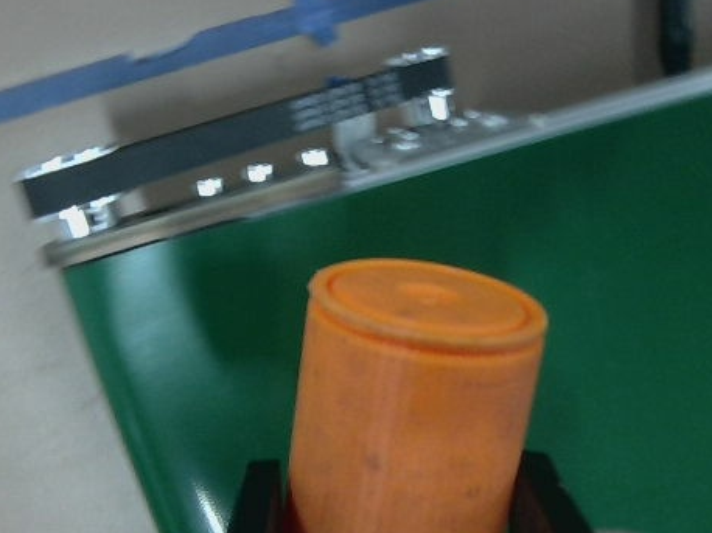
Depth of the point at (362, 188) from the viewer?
around 18.5cm

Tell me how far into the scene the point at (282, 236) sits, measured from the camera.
around 18.6cm

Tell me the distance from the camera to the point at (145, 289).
around 18.5cm

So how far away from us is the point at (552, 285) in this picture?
around 19.8cm

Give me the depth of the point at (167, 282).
around 18.5cm

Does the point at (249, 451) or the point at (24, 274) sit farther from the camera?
the point at (24, 274)

